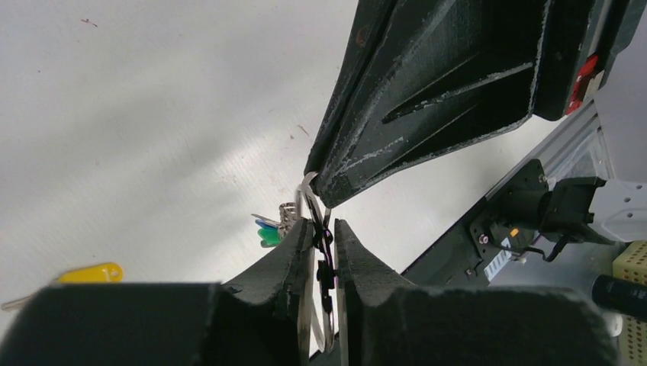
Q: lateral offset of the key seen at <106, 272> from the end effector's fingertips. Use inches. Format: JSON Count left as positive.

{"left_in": 7.9}

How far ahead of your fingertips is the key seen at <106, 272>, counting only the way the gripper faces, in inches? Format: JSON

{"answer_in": 1.8}

